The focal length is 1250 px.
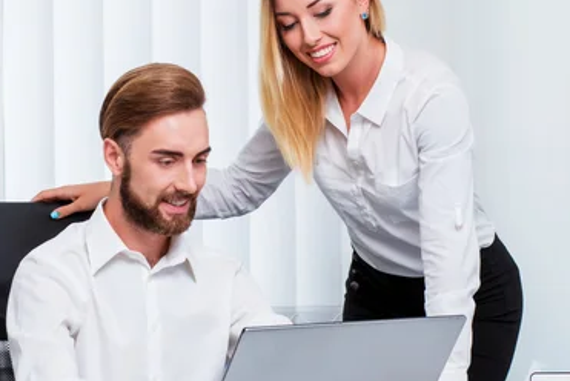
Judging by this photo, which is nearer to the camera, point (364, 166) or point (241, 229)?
point (364, 166)

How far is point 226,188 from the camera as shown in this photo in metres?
2.44

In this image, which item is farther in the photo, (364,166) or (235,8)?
(235,8)

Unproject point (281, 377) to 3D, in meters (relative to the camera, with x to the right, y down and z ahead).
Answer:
(0.00, 0.22, 1.49)

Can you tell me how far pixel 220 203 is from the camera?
96.6 inches

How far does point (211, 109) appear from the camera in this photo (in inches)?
121

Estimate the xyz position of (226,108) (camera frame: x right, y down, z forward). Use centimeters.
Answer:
(-14, -20, 307)

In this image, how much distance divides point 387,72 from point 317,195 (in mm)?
1050

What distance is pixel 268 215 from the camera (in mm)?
3103

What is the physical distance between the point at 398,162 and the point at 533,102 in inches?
40.2

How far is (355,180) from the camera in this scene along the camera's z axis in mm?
2219

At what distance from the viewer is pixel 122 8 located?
2952 millimetres

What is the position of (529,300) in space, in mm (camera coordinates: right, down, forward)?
(601, 270, 3107)

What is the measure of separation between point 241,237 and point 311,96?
3.04 ft

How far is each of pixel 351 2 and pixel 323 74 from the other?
129mm

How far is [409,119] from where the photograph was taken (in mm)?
2109

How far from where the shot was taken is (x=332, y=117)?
2.20 m

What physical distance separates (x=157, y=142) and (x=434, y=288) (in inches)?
20.2

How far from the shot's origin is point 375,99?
84.2 inches

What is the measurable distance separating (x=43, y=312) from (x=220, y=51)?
1391mm
